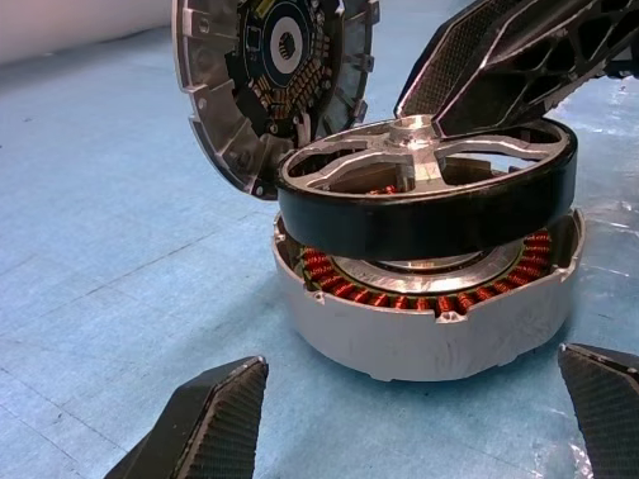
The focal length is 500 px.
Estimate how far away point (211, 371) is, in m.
0.096
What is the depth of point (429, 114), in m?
0.152
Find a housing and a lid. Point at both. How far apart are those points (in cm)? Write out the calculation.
Housing: at (432, 325), depth ≈ 11.6 cm
Lid: at (271, 81), depth ≈ 14.4 cm
Gap in the image plane ≈ 8.1 cm
Depth gap = 14.4 - 11.6 = 2.8 cm
Straight-line distance = √(gap in the image plane² + depth gap²) = √(8.1² + 2.8²) = 8.6 cm
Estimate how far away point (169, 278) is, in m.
0.190
